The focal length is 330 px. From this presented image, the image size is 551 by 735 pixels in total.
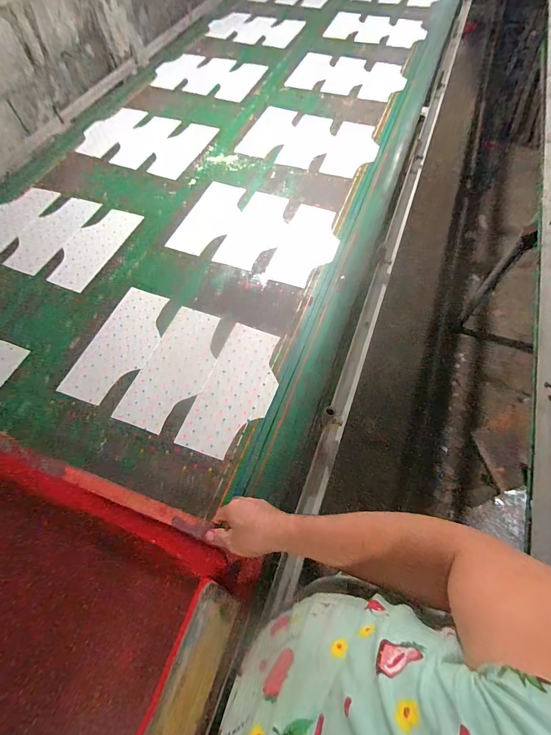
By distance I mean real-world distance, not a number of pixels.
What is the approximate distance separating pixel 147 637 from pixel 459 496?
1386 millimetres

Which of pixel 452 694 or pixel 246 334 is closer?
pixel 452 694

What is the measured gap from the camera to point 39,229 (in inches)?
39.44

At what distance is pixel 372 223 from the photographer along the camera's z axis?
0.980 m

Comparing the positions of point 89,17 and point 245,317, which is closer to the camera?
point 245,317

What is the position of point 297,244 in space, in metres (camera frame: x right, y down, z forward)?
(0.063, -0.347, 0.943)

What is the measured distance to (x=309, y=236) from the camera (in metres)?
0.957

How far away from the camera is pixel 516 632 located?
23.0cm

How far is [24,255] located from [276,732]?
1.175 m

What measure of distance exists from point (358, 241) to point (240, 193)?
0.414m

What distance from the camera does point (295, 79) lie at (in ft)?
4.642

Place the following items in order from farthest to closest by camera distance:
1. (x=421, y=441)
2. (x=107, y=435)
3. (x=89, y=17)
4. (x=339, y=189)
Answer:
(x=89, y=17), (x=421, y=441), (x=339, y=189), (x=107, y=435)

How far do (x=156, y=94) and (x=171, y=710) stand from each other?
1925mm

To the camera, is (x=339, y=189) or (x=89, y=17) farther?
(x=89, y=17)

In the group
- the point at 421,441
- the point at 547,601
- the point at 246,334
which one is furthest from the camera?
the point at 421,441

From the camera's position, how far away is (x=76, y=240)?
3.195 ft

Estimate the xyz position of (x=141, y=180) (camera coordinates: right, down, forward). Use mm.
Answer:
(-447, -627, 1116)

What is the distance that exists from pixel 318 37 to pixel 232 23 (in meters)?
0.499

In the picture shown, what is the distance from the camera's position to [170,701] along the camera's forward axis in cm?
46.5

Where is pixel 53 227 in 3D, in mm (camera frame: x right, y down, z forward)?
(-672, -424, 1010)

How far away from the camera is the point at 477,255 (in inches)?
80.90

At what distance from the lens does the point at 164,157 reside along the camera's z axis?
46.05 inches

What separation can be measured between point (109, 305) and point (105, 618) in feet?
2.176
